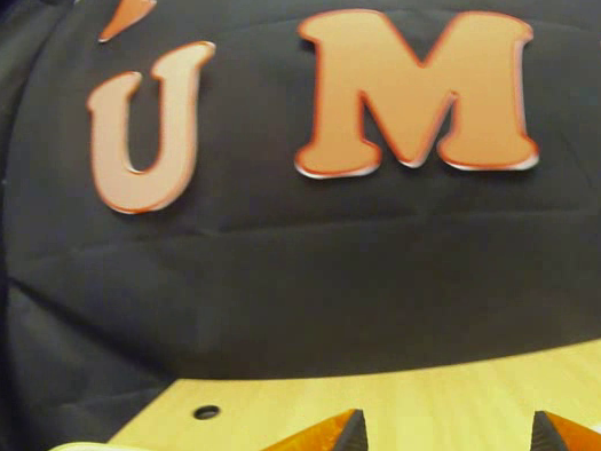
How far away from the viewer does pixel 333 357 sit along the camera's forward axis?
663mm

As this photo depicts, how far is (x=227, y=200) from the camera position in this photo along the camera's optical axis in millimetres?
637

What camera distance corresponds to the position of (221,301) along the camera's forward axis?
685 mm

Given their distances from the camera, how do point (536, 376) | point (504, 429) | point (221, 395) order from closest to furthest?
1. point (504, 429)
2. point (536, 376)
3. point (221, 395)

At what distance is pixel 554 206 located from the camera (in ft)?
1.71

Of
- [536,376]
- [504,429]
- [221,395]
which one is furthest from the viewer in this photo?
[221,395]

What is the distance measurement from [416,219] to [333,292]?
0.665ft

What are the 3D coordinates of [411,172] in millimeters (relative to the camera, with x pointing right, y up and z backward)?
(172, 99, -561)

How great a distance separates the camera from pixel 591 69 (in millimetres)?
455

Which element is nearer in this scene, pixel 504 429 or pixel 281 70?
pixel 504 429

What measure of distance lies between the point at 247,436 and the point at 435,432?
1.002 ft

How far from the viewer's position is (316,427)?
12.6cm

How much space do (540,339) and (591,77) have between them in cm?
60.3

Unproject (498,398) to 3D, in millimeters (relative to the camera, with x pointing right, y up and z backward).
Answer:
(300, -323, -466)

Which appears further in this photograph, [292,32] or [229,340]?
[229,340]

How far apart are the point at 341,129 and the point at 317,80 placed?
0.11 metres

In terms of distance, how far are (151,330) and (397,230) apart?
574 millimetres

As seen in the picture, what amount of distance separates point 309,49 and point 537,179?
467 mm

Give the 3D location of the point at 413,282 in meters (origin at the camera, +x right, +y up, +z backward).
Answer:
(0.192, -0.110, -0.597)

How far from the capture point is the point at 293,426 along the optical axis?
20.80 inches

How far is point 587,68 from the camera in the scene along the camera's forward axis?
17.97 inches

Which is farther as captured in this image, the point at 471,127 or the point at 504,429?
the point at 471,127

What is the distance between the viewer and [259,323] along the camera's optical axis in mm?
679
